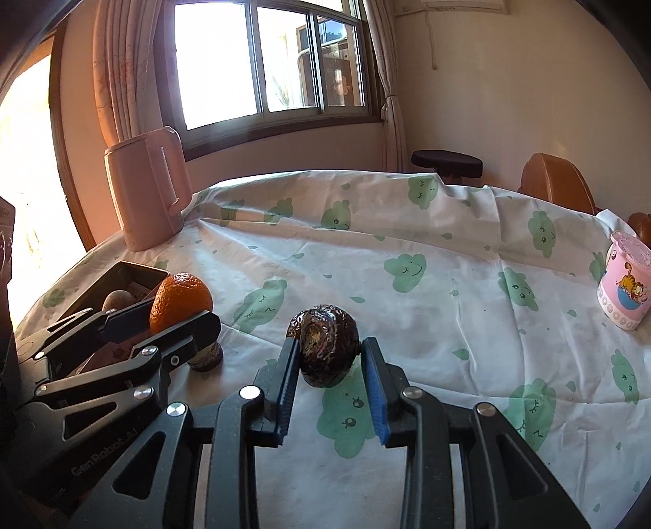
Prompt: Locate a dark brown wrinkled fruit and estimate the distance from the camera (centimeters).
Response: (325, 349), 10.4 centimetres

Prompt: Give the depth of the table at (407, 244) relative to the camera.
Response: approx. 28.4 centimetres

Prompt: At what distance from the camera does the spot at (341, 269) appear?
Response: approx. 26.0 centimetres

